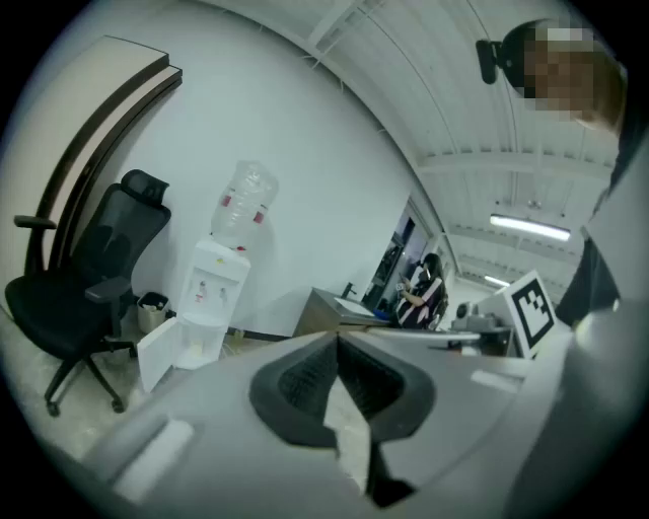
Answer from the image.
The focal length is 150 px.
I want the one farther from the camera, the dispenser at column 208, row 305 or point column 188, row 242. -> point column 188, row 242
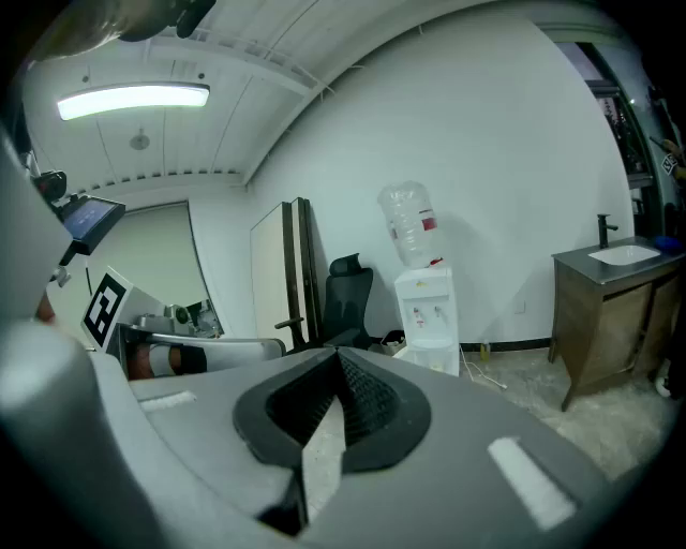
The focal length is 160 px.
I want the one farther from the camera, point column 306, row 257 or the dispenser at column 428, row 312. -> point column 306, row 257
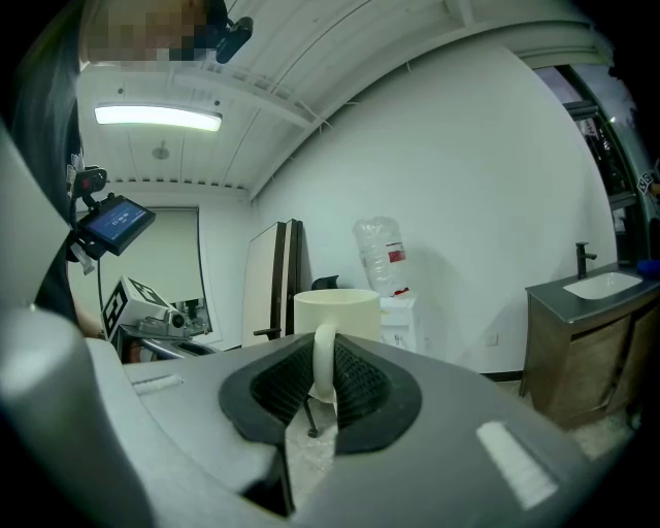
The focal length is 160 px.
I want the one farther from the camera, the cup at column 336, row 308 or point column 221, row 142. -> point column 221, row 142
